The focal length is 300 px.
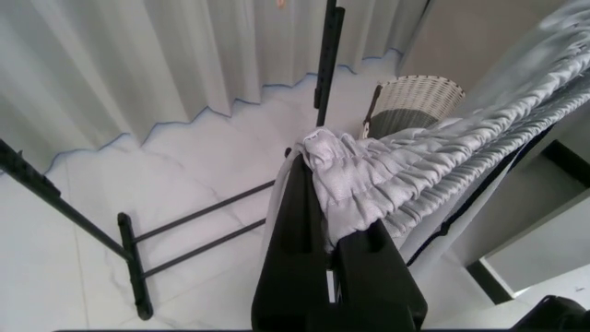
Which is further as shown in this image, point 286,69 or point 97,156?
point 286,69

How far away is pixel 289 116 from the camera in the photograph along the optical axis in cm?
150.9

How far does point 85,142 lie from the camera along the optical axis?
4.138 feet

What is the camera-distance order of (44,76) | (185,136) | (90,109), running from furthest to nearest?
(185,136) > (90,109) > (44,76)

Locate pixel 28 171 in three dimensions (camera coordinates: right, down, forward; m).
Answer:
(-0.549, 0.007, 0.611)

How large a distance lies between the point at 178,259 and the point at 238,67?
0.855 metres

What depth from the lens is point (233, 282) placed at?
1.026 meters

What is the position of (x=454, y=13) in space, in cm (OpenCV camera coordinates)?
(73.8, -71.0, 136.1)

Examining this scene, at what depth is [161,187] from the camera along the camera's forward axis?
1232 millimetres

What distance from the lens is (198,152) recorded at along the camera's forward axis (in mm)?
1349

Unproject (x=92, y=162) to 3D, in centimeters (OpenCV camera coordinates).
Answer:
(-86.8, -2.1, 128.2)

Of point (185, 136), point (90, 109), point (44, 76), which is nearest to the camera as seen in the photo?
point (44, 76)

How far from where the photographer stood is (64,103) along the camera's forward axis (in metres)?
1.104

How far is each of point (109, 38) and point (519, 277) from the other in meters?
1.573

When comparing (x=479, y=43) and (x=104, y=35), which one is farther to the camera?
(x=479, y=43)

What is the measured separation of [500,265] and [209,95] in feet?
4.381

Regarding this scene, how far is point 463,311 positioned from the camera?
1.011m

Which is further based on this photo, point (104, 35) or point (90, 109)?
point (90, 109)

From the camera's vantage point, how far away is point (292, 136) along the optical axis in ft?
4.686

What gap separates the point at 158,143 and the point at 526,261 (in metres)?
1.455

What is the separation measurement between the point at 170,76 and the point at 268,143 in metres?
0.503

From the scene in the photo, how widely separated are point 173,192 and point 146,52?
0.554m

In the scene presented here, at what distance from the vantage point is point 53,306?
3.138ft
